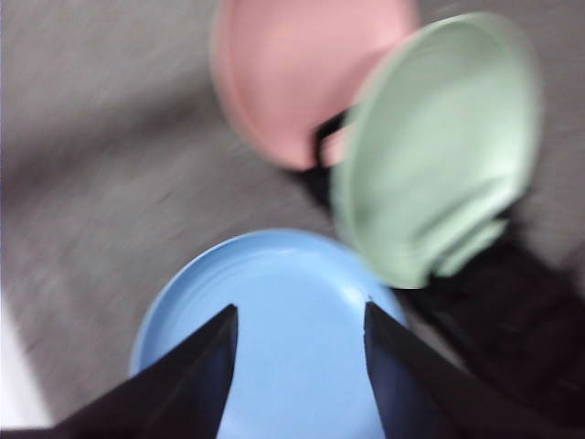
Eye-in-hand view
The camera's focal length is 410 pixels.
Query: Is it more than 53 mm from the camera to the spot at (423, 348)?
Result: yep
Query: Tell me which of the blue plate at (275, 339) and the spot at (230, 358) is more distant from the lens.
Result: In terms of distance to the camera, between the blue plate at (275, 339) and the spot at (230, 358) the larger belongs to the blue plate at (275, 339).
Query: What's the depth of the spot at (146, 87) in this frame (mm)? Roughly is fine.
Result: Along the camera's viewing axis, the spot at (146, 87) is 460 mm out.
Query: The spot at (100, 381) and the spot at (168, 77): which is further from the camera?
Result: For the spot at (100, 381) versus the spot at (168, 77), the deeper object is the spot at (168, 77).
